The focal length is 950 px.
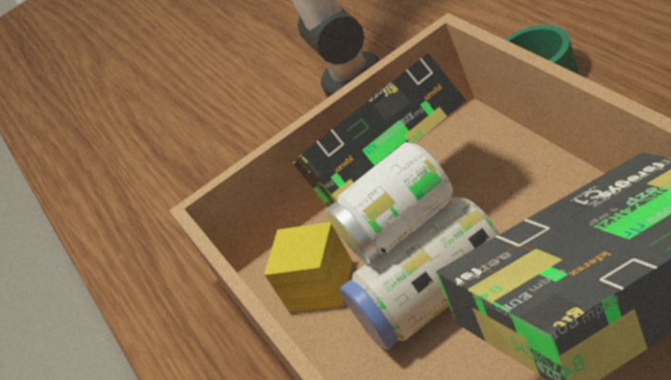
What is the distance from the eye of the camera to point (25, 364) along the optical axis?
2620mm

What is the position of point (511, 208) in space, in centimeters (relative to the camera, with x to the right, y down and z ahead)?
(18.8, 2.0, 102.2)

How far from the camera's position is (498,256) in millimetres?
779

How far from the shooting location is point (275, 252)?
101.9cm

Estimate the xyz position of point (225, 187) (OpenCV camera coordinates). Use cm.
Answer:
(-12.3, -0.3, 106.3)

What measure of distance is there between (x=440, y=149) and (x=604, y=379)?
39.3cm

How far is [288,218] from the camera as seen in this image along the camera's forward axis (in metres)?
1.125

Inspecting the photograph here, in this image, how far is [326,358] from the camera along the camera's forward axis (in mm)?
970

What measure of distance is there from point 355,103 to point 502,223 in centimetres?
22.4

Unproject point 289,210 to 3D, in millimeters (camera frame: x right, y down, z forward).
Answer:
(-54, 24, 1120)

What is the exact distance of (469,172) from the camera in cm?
109.0

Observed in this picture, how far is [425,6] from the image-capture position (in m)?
1.395

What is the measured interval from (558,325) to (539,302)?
3.9cm

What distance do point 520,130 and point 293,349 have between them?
0.427 meters

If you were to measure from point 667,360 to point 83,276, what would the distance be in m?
0.743

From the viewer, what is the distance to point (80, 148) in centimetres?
149.0

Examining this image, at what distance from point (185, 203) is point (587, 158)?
0.439 metres

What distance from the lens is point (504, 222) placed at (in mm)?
1011
